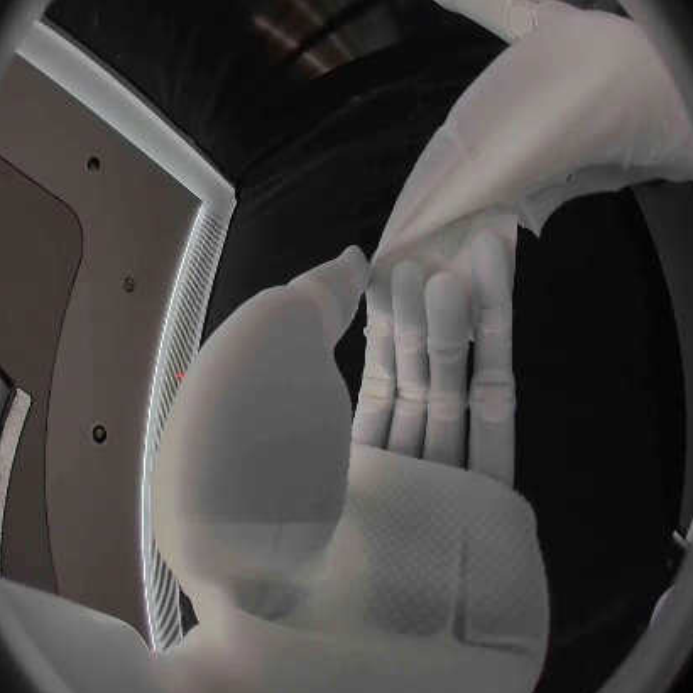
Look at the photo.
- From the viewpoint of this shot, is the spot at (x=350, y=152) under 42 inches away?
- yes
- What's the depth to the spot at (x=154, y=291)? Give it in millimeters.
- ~998 millimeters
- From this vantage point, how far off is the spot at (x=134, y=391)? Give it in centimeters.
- ~93.0 centimeters
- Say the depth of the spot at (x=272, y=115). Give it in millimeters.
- ~900 millimeters
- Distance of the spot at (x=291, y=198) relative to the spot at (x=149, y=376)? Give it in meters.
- ~1.106 meters
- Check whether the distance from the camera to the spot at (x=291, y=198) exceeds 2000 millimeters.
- no
